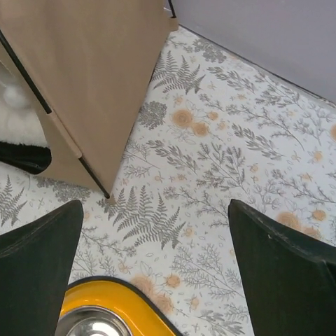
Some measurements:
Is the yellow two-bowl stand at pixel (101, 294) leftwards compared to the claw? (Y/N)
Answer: Y
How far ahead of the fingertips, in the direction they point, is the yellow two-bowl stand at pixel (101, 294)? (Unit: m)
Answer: Approximately 0.039 metres
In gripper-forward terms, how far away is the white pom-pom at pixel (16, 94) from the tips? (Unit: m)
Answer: Approximately 0.257 metres
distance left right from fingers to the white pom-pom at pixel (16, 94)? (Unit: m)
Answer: Left: 0.205 metres
